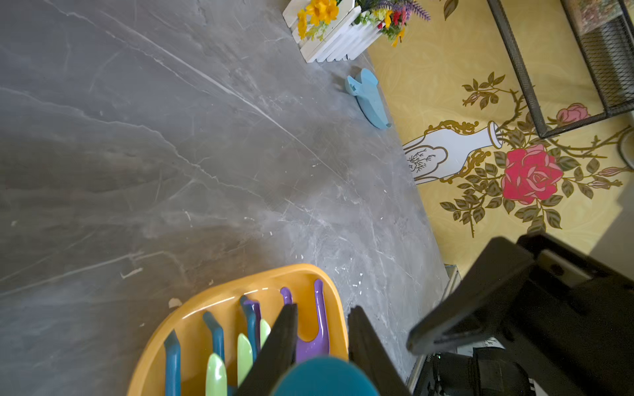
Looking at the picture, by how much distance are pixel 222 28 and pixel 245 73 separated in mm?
60

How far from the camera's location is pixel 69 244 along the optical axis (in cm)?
15.4

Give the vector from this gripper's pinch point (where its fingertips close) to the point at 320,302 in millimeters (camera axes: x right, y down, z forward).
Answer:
(2, 53, 126)

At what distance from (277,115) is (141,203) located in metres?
0.199

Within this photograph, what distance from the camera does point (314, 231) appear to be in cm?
31.2

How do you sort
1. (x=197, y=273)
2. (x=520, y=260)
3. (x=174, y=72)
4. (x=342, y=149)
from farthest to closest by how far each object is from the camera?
(x=342, y=149) → (x=174, y=72) → (x=197, y=273) → (x=520, y=260)

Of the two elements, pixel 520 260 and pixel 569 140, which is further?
pixel 569 140

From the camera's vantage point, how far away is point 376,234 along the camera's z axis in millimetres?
419

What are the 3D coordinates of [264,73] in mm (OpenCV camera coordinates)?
(-80, -164, 327)

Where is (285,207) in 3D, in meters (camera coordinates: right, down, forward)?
(-0.043, 0.018, 0.289)

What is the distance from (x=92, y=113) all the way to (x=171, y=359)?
0.623 ft

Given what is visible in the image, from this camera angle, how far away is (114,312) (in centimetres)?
15.9

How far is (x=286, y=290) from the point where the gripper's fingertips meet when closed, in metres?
0.125

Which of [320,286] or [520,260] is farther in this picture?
[320,286]

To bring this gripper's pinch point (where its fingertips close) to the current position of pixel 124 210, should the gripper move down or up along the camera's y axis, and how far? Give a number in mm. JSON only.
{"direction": "up", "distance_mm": 37}

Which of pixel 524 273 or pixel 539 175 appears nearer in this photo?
pixel 524 273

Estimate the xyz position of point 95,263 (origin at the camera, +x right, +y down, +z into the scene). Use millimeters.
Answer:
(-161, 48, 160)

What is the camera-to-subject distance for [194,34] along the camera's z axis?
265 millimetres

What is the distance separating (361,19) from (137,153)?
14.06 inches

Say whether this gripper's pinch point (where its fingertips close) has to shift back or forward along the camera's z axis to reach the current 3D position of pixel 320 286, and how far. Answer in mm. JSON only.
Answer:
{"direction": "forward", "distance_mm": 123}

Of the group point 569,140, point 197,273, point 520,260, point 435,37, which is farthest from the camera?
point 435,37

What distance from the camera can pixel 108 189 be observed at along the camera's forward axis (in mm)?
175

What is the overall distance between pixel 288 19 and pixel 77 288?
44.1 centimetres

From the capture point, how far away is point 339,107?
450mm

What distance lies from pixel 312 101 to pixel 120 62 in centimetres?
25.7

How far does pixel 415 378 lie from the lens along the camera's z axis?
37.7 centimetres

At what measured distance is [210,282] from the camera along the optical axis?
207 millimetres
